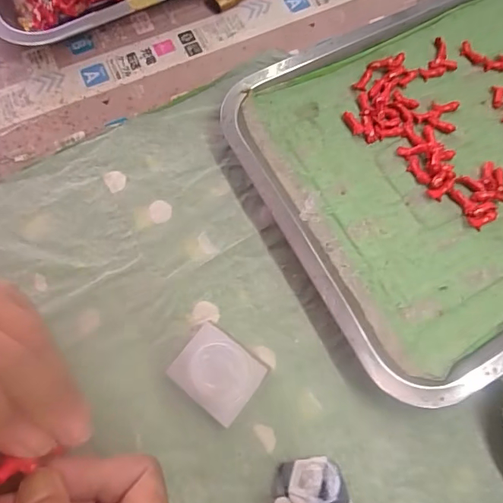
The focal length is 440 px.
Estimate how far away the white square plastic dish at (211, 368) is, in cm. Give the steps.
Edge pixels: (182, 348), (250, 401)
Physical size ≈ 5.3 cm
Size in pixels = √((250 - 182)² + (401 - 348)²) = 86 px
Depth = focal length · physical size / size in pixels = 440 · 5.3 / 86 = 27.1 cm
